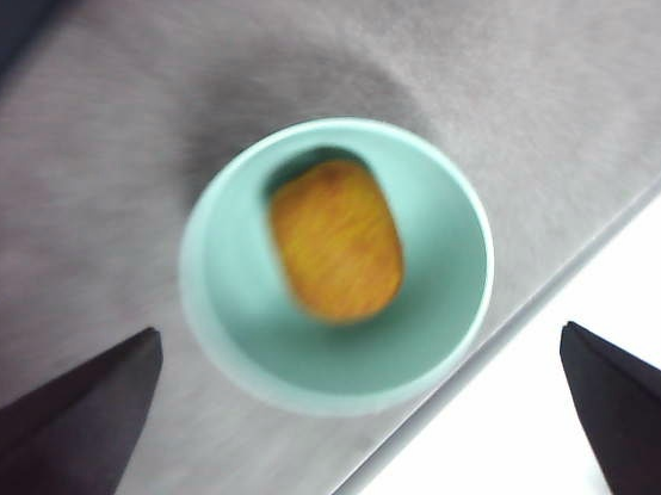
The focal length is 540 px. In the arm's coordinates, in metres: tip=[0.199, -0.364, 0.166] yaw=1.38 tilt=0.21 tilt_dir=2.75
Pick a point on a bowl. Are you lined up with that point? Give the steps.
Bowl: at (451, 315)
Where the gripper would land: (355, 243)
Offset right in the image ≈ 0.041 m
Offset up in the image ≈ -0.033 m
Image right, in the arm's axes = (cos(yaw), sin(yaw)) = (cos(1.38), sin(1.38)) = (0.190, 0.982)
Image up, in the arm's axes = (-sin(yaw), cos(yaw)) = (-0.982, 0.190)
Move = offset right · image right + offset up · image up = 0.041 · (0.190, 0.982) + (-0.033) · (-0.982, 0.190) = (0.040, 0.034) m
New position = tip + move = (0.199, -0.364) + (0.040, 0.034) = (0.239, -0.330) m
Distance to move = √(0.040² + 0.034²) = 0.052 m
Lined up (within 0.02 m)? 0.052 ≥ 0.02, so no
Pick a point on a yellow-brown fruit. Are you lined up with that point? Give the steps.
Yellow-brown fruit: at (335, 240)
Where the gripper would land: (355, 243)
Offset right in the image ≈ -0.008 m
Offset up in the image ≈ 0.001 m
Image right, in the arm's axes = (cos(yaw), sin(yaw)) = (cos(1.38), sin(1.38)) = (0.190, 0.982)
Image up, in the arm's axes = (-sin(yaw), cos(yaw)) = (-0.982, 0.190)
Move = offset right · image right + offset up · image up = -0.008 · (0.190, 0.982) + 0.001 · (-0.982, 0.190) = (-0.003, -0.008) m
New position = tip + move = (0.199, -0.364) + (-0.003, -0.008) = (0.196, -0.372) m
Distance to move = √((-0.003)² + (-0.008)²) = 0.009 m
Lined up (within 0.02 m)? 0.009 < 0.02, so yes
